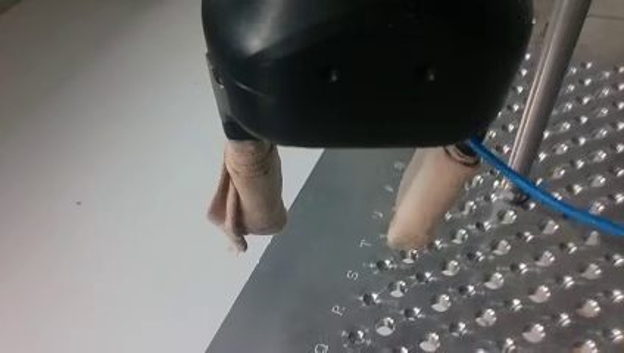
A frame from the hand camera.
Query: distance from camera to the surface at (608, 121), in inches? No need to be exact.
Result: 11 inches
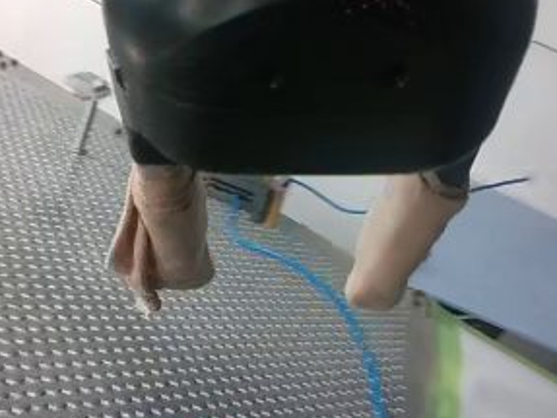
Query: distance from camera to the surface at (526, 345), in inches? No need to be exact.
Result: 37 inches
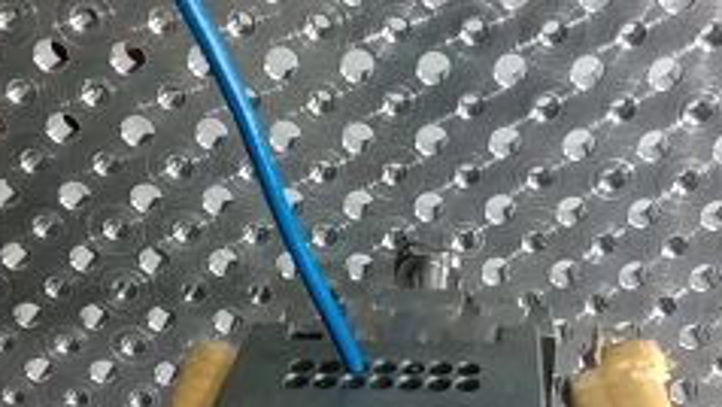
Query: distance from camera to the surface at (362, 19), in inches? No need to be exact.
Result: 9 inches
